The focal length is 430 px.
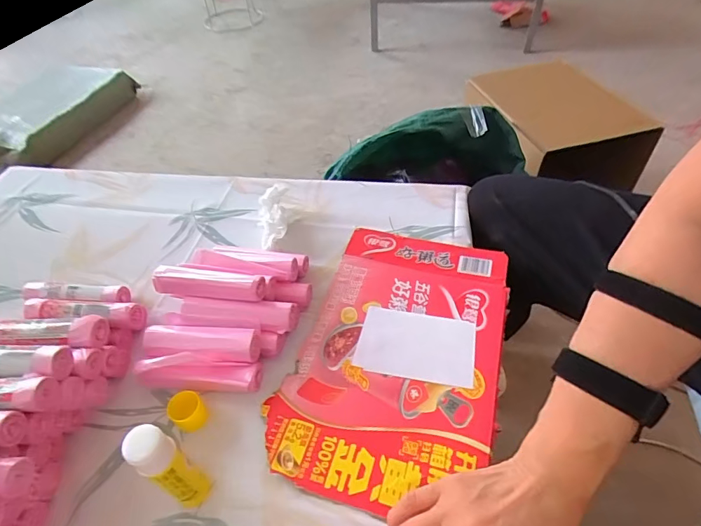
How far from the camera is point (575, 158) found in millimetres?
881

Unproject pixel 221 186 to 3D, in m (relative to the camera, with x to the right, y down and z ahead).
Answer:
(-0.197, -0.116, 0.663)

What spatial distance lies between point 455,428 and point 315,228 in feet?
1.016

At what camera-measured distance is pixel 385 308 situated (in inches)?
19.24

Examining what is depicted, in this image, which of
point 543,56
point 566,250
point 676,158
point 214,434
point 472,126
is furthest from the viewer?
point 543,56

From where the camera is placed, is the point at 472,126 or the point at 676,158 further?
the point at 676,158

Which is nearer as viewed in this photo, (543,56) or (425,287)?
(425,287)

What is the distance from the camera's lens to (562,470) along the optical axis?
28.2 centimetres

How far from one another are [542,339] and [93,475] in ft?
2.708

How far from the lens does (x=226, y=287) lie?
449 mm

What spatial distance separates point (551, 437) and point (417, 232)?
0.324 meters

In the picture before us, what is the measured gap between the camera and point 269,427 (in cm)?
40.3

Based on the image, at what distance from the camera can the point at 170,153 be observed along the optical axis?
155.6 cm

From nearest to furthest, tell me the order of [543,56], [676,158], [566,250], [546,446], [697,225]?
[697,225]
[546,446]
[566,250]
[676,158]
[543,56]

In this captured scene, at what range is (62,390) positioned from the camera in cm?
37.0

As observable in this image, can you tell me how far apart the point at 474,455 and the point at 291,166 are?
4.028 ft

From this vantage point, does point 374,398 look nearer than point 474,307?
Yes

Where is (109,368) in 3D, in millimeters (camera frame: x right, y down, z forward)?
(-235, 103, 423)

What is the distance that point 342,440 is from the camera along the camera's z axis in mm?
393

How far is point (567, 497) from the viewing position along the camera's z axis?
276mm

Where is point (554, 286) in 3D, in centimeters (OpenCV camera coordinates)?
(25.5, 2.9, 54.3)

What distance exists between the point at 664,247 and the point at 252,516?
0.364m

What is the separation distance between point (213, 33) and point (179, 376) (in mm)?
2489
